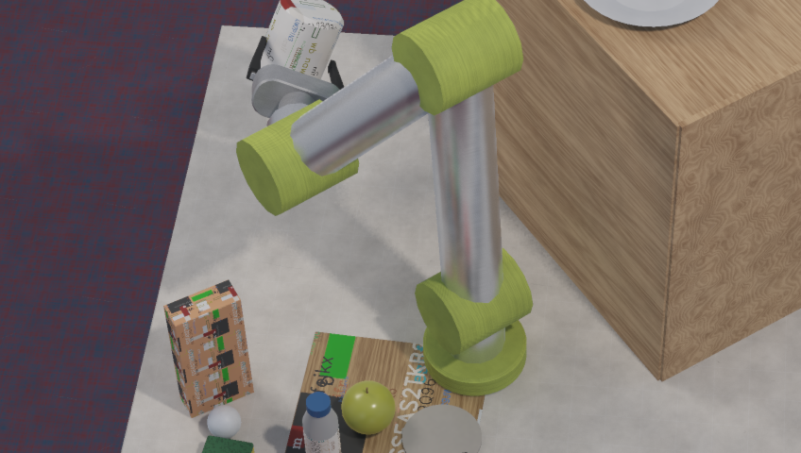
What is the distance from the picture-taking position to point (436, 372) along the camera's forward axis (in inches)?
119.19

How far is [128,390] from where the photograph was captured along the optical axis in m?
4.197

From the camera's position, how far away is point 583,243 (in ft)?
10.047

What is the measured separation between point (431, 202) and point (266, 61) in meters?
0.321

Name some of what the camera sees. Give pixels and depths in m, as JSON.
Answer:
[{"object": "jar", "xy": [302, 36], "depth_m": 3.067}, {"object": "ball", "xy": [224, 421], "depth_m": 2.976}]

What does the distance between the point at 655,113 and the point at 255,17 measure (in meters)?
2.184

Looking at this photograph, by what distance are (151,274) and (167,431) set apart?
1.372m

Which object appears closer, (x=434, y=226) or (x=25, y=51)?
(x=434, y=226)

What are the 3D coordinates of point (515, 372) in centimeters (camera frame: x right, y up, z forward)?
(14.7, -18.7, 303.1)

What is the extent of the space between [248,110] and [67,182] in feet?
4.018

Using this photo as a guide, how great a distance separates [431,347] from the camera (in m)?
3.043

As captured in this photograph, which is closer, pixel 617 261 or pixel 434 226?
pixel 617 261

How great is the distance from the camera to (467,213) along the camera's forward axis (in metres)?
2.812

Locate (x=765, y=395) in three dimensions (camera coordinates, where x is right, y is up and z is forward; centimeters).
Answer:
(46.5, -21.6, 301.8)

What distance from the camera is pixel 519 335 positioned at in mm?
3051

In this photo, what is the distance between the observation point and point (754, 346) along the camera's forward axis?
306.9 centimetres

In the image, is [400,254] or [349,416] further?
[400,254]

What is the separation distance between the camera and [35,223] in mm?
4458
